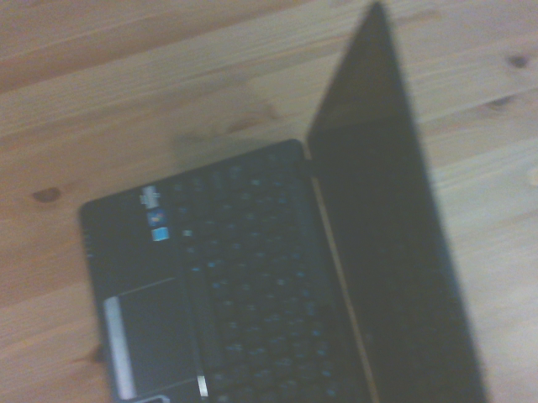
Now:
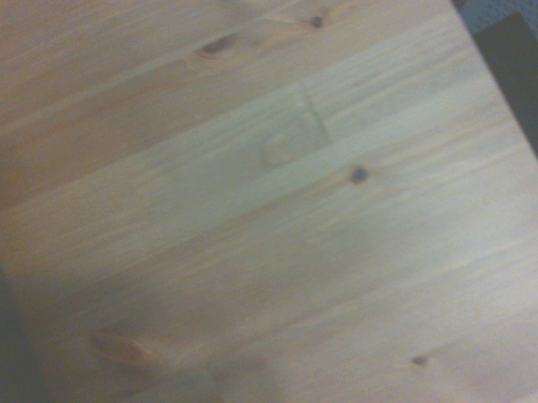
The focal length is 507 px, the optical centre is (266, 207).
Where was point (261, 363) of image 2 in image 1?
out of view
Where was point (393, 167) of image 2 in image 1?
out of view
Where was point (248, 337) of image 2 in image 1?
out of view
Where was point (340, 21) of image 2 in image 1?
out of view
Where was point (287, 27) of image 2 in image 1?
out of view
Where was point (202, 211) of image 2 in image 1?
[509, 222]
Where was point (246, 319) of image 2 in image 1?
out of view
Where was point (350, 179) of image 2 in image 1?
out of view
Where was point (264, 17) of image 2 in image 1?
out of view
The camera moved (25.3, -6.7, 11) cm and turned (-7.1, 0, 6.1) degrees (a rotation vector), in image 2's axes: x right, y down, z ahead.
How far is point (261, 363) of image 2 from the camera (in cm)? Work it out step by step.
Same point in image 1: out of view, so can't triangulate
Depth ≈ 32.8 cm
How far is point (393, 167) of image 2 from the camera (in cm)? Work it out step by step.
Same point in image 1: out of view, so can't triangulate
Depth ≈ 33.9 cm
